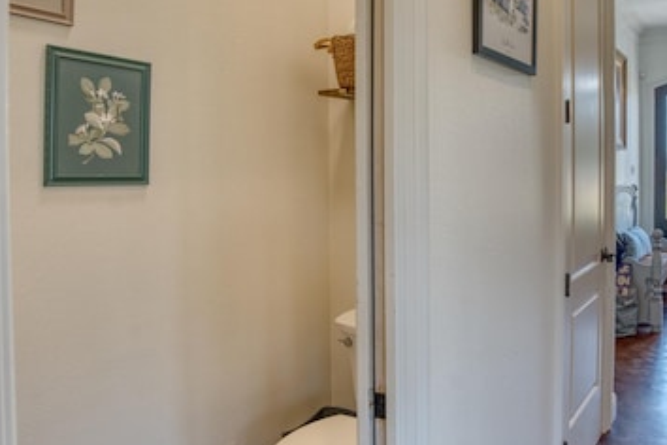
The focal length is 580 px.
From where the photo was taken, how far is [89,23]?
67.5 inches

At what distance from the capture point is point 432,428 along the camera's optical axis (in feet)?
4.28

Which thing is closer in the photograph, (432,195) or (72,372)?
(432,195)

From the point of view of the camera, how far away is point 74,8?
167cm

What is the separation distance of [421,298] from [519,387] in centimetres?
70

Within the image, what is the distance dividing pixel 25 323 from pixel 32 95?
1.91ft

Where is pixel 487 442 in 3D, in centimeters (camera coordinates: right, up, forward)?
(41, -58, 156)

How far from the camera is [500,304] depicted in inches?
62.8

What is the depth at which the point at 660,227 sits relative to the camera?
20.3ft

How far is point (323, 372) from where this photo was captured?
255 cm

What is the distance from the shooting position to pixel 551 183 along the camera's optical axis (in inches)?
75.2

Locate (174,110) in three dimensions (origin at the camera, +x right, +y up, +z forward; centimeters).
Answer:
(-49, 36, 193)

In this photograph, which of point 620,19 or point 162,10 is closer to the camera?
point 162,10

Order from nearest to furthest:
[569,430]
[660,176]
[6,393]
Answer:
1. [6,393]
2. [569,430]
3. [660,176]

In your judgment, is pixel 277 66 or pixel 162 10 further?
pixel 277 66

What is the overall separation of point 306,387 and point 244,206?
0.81m

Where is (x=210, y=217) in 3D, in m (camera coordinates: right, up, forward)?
(-0.40, 0.02, 2.06)

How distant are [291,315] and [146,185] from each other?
803 mm

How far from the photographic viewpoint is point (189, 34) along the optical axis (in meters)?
1.95

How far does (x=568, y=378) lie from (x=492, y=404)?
2.45ft

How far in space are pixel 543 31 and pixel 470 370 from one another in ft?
3.65

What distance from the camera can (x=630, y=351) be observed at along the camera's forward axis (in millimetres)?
3839

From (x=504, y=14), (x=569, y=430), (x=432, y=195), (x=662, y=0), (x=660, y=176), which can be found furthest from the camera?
(x=660, y=176)
